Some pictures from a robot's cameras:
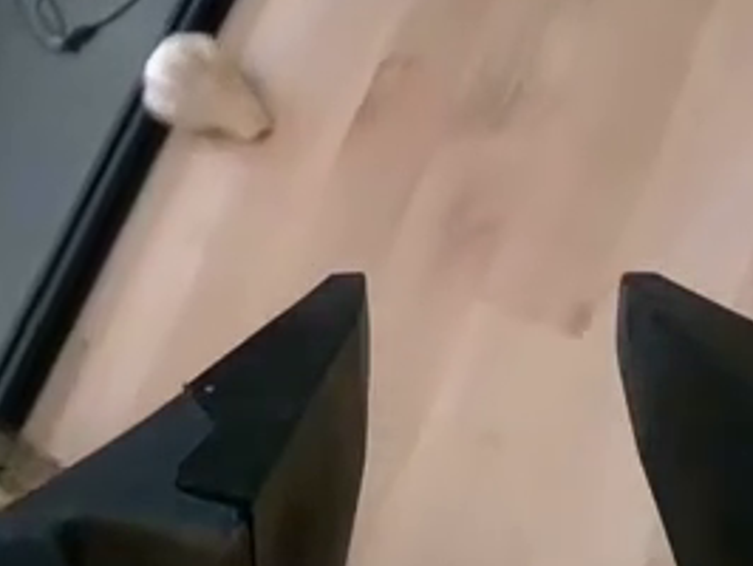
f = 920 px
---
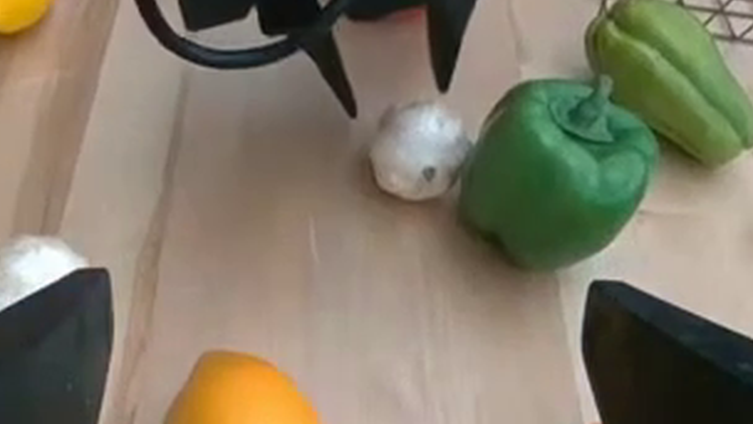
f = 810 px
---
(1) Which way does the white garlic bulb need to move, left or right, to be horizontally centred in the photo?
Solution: right
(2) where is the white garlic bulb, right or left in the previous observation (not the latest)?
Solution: left
